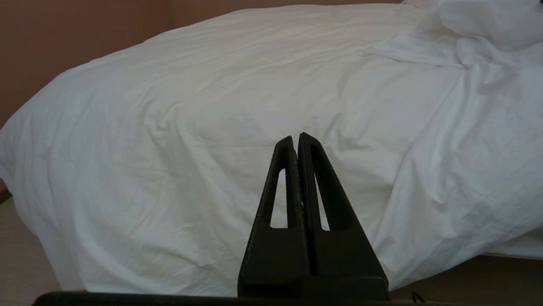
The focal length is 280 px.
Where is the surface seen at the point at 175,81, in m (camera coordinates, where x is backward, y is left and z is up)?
(-0.561, 0.201, 0.155)

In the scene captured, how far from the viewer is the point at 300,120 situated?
17.96 inches

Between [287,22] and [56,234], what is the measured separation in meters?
1.073

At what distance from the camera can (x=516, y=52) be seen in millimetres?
433

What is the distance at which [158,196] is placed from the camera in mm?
488

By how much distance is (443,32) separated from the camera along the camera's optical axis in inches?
23.20

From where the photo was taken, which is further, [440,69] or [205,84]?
[205,84]

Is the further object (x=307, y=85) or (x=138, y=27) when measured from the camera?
(x=138, y=27)

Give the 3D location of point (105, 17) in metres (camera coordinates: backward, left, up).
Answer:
(-1.821, 1.135, 0.939)

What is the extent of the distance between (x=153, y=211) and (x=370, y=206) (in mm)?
365

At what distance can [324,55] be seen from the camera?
2.239 ft

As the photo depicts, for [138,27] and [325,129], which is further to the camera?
[138,27]

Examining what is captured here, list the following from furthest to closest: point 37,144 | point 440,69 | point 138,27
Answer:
point 138,27 → point 37,144 → point 440,69

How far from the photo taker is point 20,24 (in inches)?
51.06

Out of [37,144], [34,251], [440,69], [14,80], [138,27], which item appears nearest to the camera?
[440,69]

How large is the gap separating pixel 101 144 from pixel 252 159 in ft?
0.932

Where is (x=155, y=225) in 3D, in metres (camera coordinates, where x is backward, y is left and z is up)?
(-0.473, 0.206, -0.119)

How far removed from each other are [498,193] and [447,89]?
171mm

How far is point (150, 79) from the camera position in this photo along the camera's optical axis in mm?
565

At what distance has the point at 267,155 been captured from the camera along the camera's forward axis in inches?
17.67

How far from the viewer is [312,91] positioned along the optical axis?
49.5cm

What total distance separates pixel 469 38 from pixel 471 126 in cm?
21.2

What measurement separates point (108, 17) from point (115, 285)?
200.7cm
